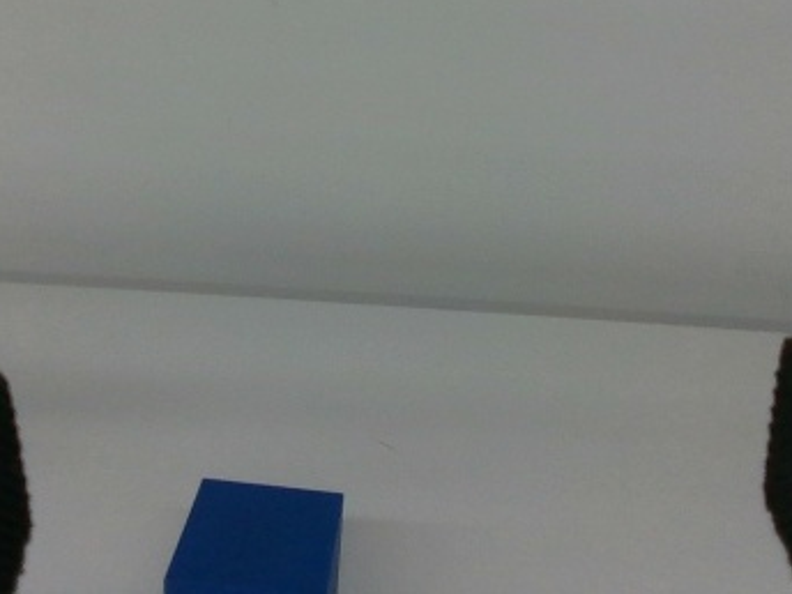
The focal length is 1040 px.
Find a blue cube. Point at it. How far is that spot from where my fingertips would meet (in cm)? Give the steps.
Where the fingertips would meet: at (410, 465), depth: about 11.9 cm
Blue cube: at (256, 537), depth: about 37.1 cm
Ahead = object depth - fingertip depth = 37.1 - 11.9 = 25.2 cm
Right of the fingertips: about -3.9 cm
Down from the fingertips: about 9.3 cm
Total distance = sqrt(ahead^2 + right^2 + down^2) = sqrt(25.2^2 + (-3.9)^2 + 9.3^2) = 27.1 cm
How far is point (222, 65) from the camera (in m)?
0.607
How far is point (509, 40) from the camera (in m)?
0.600
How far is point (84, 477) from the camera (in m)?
0.444
